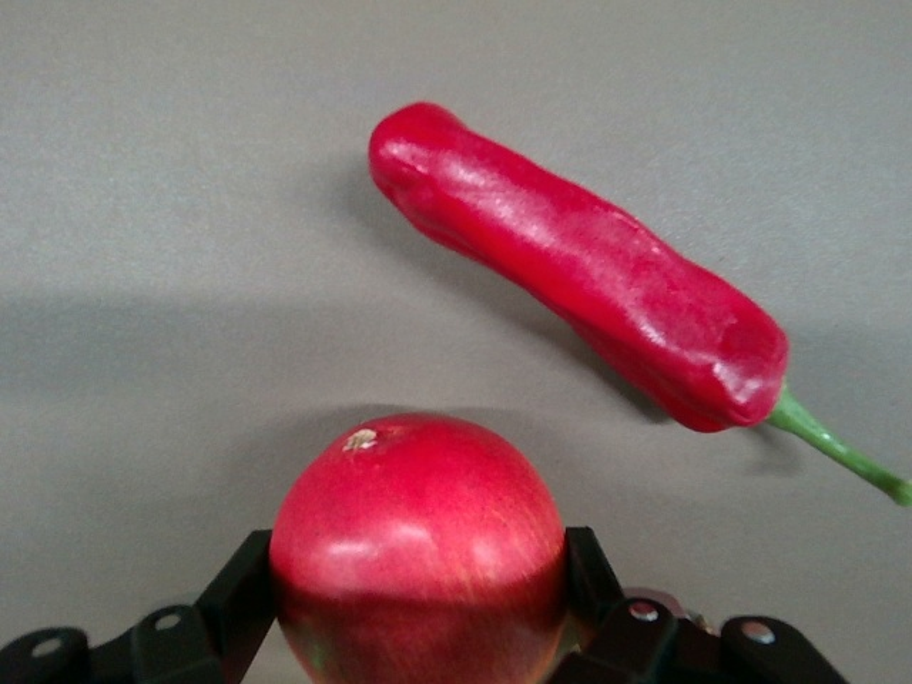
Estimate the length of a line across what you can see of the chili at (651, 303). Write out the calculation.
True size ≈ 3.7 cm
Opposite edges: (608, 362), (685, 258)
Apparent size = √((685 − 608)² + (362 − 258)²) = 129 px
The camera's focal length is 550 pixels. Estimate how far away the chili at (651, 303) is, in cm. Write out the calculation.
Distance = focal length × true size ÷ apparent size = 550 × 3.7 ÷ 129 = 15.8 cm
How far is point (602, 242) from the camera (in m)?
0.14
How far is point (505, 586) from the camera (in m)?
0.12
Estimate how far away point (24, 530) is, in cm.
17.8
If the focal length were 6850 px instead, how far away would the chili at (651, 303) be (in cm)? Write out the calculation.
Distance = focal length × true size ÷ apparent size = 6850 × 3.7 ÷ 129 = 196.5 cm
